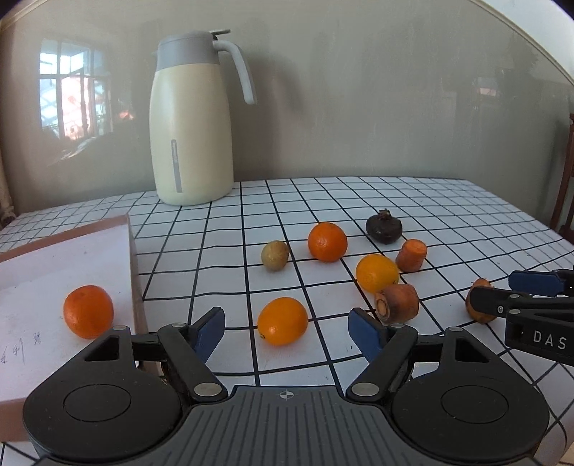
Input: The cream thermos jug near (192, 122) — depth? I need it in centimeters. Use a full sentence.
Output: Looking through the camera, the cream thermos jug near (192, 122) is about 33.9 cm away.
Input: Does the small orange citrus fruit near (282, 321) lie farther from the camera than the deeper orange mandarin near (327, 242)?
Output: no
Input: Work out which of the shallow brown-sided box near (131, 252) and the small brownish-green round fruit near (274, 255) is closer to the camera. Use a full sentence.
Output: Comparing the shallow brown-sided box near (131, 252) and the small brownish-green round fruit near (274, 255), the smaller distance from the camera belongs to the shallow brown-sided box.
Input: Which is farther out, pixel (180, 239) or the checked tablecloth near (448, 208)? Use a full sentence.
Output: Given pixel (180, 239) and the checked tablecloth near (448, 208), the farther one from the lens is the checked tablecloth near (448, 208).
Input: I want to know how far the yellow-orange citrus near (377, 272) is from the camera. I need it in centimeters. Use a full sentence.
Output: The z-distance from the camera to the yellow-orange citrus near (377, 272) is 20.7 cm.
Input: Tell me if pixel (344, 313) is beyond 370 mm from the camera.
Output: no
